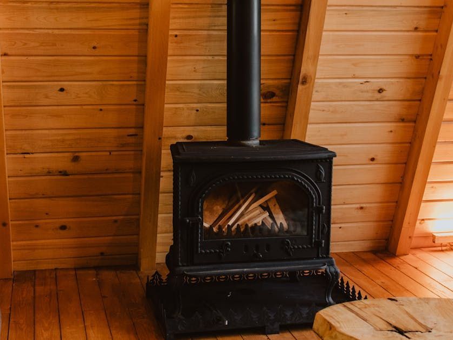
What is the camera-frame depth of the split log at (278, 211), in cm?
294.9
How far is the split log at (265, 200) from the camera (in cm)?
293.9
